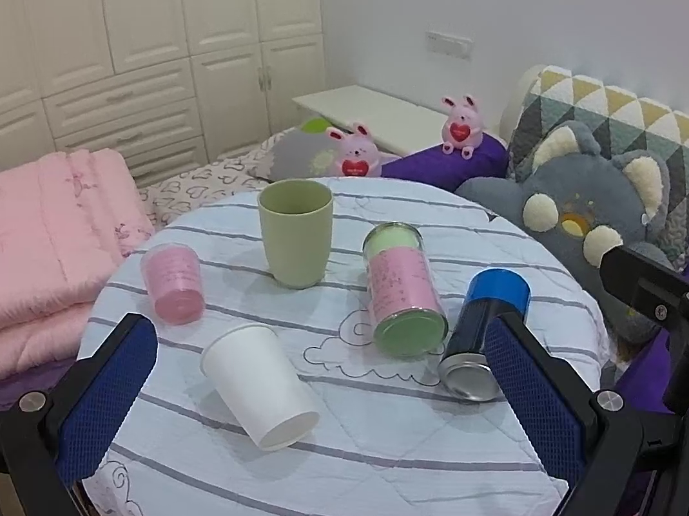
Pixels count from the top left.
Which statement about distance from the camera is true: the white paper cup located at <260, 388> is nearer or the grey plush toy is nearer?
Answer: The white paper cup is nearer
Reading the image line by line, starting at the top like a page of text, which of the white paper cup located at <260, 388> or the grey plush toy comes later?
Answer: The white paper cup
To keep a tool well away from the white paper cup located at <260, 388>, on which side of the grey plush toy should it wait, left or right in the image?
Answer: Right
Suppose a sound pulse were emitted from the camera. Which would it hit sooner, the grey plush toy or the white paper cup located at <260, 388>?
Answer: The white paper cup
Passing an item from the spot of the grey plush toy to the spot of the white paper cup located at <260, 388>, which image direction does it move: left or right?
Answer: Left
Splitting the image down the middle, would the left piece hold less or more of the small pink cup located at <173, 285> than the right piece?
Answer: More
